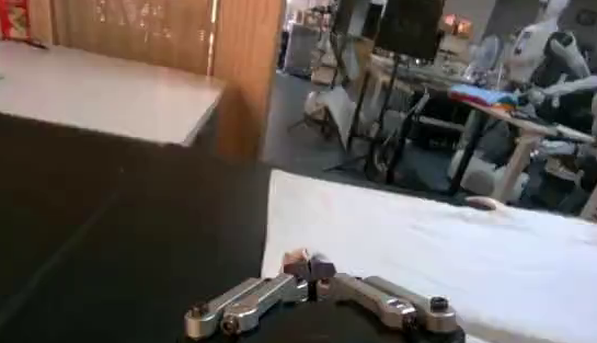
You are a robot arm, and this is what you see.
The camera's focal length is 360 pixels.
What's the depth to the spot at (9, 63)?
[A] 4.555 metres
[B] 0.818 metres
[C] 2.570 metres
[D] 1.450 metres
Answer:
B
What's the depth to the spot at (192, 66)?
[A] 1.234 metres
[B] 0.762 metres
[C] 1.997 metres
[D] 3.231 metres
Answer:
A
What's the depth to the spot at (220, 133)?
[A] 1.165 metres
[B] 0.246 metres
[C] 0.535 metres
[D] 0.113 metres
Answer:
A
What's the depth to the spot at (140, 308)?
[A] 0.132 metres
[B] 0.191 metres
[C] 0.277 metres
Answer:
C
What's the depth to the spot at (182, 118)?
[A] 0.345 metres
[B] 0.705 metres
Answer:
B
What's the depth to the spot at (427, 41)?
[A] 4.364 metres
[B] 2.196 metres
[C] 1.105 metres
Answer:
B
How far into the scene is the spot at (562, 205), counting from the camera?
[A] 3.021 metres
[B] 1.632 metres
[C] 0.881 metres
Answer:
A
How far from the spot at (140, 308) is the spot at (182, 118)?
[A] 0.102 metres
[B] 0.488 metres
[C] 1.069 metres
[D] 0.223 metres
Answer:
B
